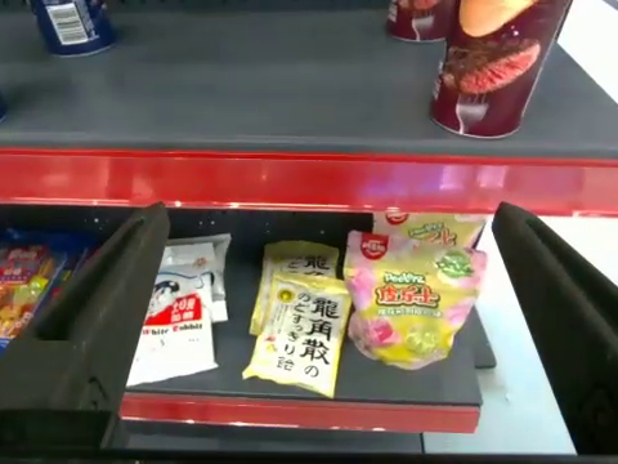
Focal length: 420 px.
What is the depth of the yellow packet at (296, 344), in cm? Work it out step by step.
Real size ≈ 17.5 cm
Opposite edges: (288, 384), (312, 276)
Apparent size = √((312 − 288)² + (384 − 276)²) = 111 px
Depth = focal length × real size / apparent size = 420 × 17.5 / 111 = 66.2 cm
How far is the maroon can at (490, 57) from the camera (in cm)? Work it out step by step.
Real size ≈ 5.7 cm
Opposite edges: (447, 41), (538, 76)
Apparent size = √((538 − 447)² + (76 − 41)²) = 97 px
Depth = focal length × real size / apparent size = 420 × 5.7 / 97 = 24.7 cm
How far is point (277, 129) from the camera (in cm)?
29.3
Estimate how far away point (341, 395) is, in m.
0.595
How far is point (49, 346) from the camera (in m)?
0.077
